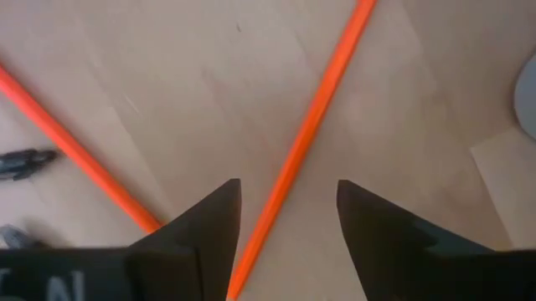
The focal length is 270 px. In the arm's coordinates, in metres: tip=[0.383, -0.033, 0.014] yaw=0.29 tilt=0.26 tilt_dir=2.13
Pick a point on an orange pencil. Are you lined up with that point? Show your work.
Orange pencil: at (356, 25)
Where the gripper would land: (292, 182)
Offset right in the image ≈ 0.027 m
Offset up in the image ≈ 0.072 m
Image right, in the arm's axes = (cos(yaw), sin(yaw)) = (cos(0.29), sin(0.29)) = (0.958, 0.286)
Image up, in the arm's axes = (-sin(yaw), cos(yaw)) = (-0.286, 0.958)
Move = offset right × image right + offset up × image up = 0.027 × (0.958, 0.286) + 0.072 × (-0.286, 0.958) = (0.005, 0.077) m
Goal = tip + move = (0.383, -0.033) + (0.005, 0.077) = (0.388, 0.044) m
Distance to move = √(0.005² + 0.077²) = 0.077 m
Lined up (within 0.02 m)? 0.077 ≥ 0.02, so no
